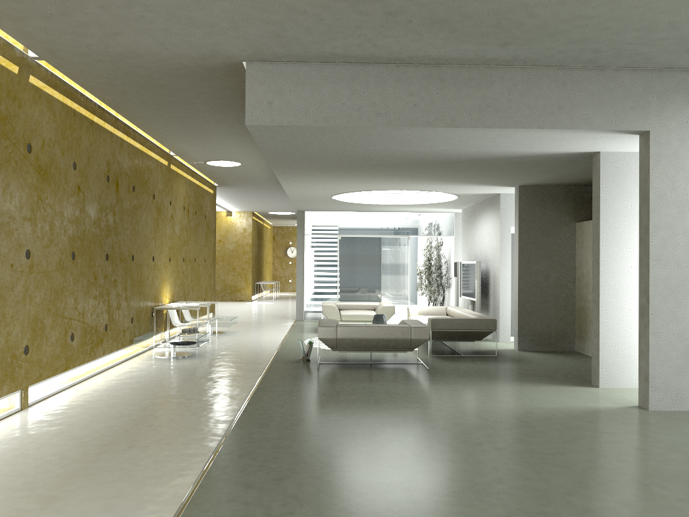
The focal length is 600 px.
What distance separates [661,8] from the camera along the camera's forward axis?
4.43 m

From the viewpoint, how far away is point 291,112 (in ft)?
18.6

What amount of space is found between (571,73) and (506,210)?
5193 mm

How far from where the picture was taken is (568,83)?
5757 millimetres

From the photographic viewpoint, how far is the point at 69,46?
5.32 metres

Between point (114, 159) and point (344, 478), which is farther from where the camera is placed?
point (114, 159)

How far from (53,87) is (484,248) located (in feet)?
27.2

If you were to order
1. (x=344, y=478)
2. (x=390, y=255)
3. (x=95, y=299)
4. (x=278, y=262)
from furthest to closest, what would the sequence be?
(x=278, y=262), (x=390, y=255), (x=95, y=299), (x=344, y=478)

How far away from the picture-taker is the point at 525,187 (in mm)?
9781

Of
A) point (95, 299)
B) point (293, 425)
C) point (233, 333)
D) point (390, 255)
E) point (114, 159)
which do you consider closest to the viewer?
point (293, 425)

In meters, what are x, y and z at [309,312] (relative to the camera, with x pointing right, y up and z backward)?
(-0.85, -1.32, -14.68)

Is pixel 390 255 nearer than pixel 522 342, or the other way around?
pixel 522 342

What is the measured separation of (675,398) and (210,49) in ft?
17.9

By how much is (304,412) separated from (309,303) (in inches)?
360

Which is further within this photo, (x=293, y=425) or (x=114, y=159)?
(x=114, y=159)

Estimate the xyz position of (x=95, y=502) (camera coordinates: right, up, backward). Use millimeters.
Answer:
(-1432, -1401, -3427)

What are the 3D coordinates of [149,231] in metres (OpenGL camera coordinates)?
(-3.07, 0.42, -9.41)

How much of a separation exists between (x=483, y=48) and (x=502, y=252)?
6039mm

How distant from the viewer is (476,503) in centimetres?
345

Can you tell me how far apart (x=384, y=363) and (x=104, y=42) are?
5298mm

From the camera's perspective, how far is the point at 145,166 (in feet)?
30.1

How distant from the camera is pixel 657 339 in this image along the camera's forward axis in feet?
18.9

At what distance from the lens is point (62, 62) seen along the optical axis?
5.75 metres
